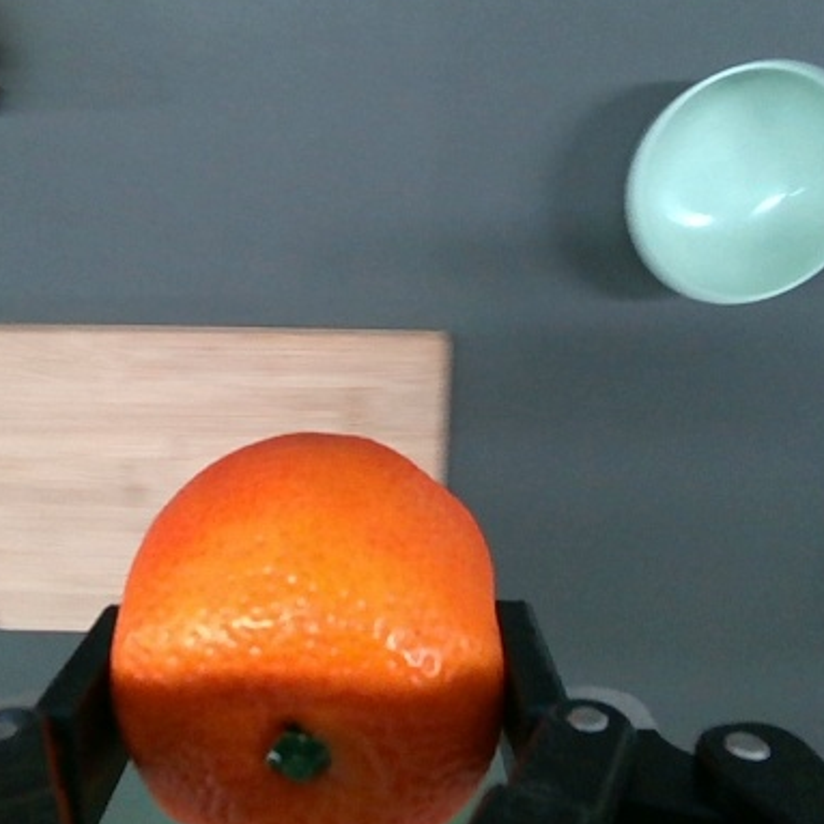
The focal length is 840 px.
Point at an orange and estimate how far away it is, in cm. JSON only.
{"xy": [310, 663], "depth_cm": 11.8}
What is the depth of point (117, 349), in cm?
54.3
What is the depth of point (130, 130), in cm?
50.7
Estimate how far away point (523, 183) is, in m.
0.519
